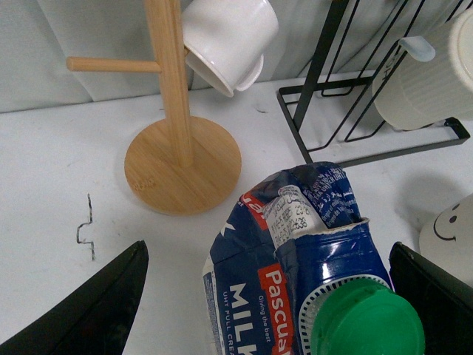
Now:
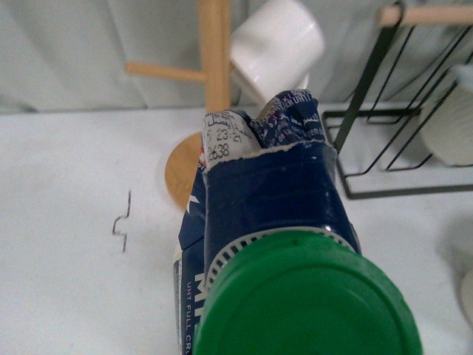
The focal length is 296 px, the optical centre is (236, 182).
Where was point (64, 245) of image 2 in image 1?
[23, 264]
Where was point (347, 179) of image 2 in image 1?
[310, 153]
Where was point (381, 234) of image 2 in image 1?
hidden
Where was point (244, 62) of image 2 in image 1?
[197, 46]
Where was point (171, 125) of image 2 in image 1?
[122, 117]
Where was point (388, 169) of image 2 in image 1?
[346, 140]
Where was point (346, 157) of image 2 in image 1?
[306, 133]
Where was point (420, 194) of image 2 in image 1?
[377, 160]
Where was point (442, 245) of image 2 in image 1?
[400, 206]
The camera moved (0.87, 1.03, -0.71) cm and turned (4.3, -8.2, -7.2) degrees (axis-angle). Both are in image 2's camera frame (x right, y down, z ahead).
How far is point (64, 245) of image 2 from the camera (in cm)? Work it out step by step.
Match in image 1: (23, 264)
Lens distortion: small
Corrected for the turn = (23, 264) rotated by (-4.3, 8.2, 7.2) degrees = (69, 257)
Shift in y = 257 - 245 = 12 px
Pixels from centre = 257 - 182 = 75 px
Depth = (focal length * move down - pixels from centre * move ahead) / shift = (296 * 1.03 - 75 * (-0.71)) / 12 = (304.88 - (-53.25)) / 12 = 358.13 / 12 = 29.8 cm
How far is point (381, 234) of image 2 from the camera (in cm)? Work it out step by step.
Match in image 1: hidden, so can't triangulate
Estimated depth: about 31.2 cm
